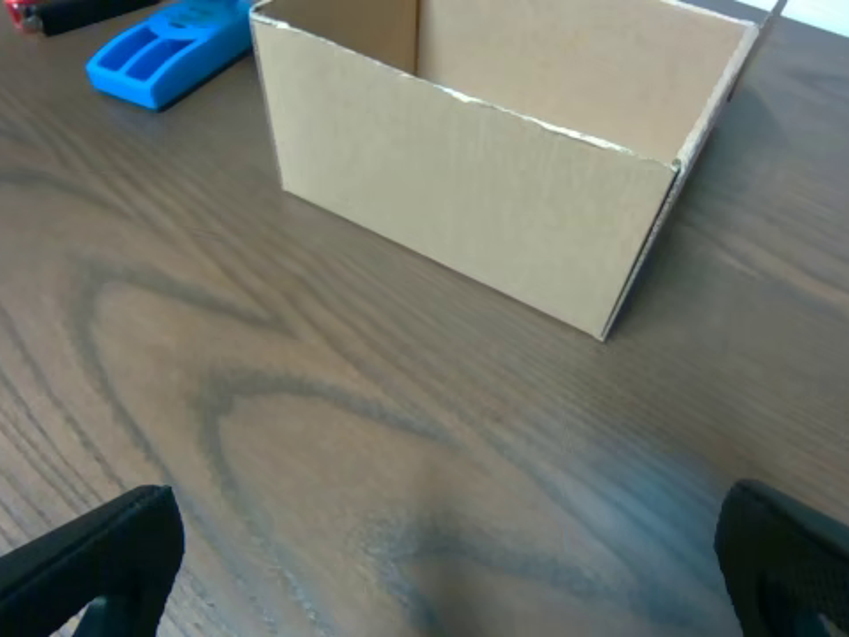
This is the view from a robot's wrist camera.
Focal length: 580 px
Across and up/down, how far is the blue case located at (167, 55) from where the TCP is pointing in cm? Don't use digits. Eighteen centimetres left, seven centimetres up
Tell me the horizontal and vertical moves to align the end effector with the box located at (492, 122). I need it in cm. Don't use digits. Two centimetres right, five centimetres up
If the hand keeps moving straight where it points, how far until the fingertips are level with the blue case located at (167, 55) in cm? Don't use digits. Thirty-two centimetres
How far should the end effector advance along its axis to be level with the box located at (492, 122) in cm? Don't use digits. Fifteen centimetres
